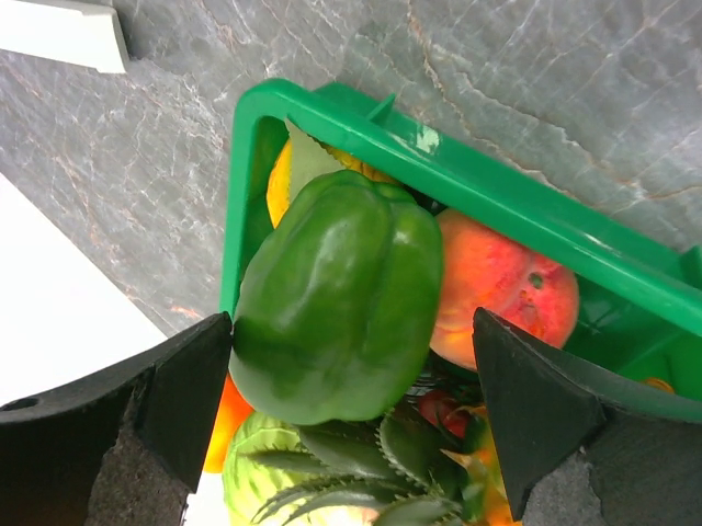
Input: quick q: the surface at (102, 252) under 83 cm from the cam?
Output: Yes.
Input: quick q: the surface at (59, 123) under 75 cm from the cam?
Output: Yes.
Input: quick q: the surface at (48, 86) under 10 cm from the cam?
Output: No.
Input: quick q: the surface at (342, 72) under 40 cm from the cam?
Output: Yes.
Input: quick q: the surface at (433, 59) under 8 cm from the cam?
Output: No.
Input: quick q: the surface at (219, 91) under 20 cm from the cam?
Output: No.
